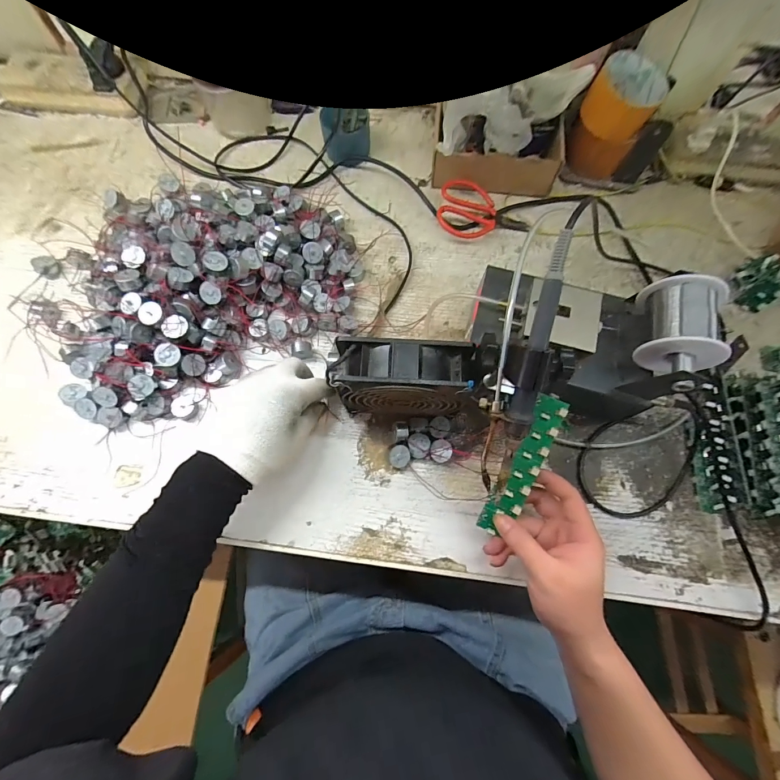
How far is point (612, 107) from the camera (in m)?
0.433
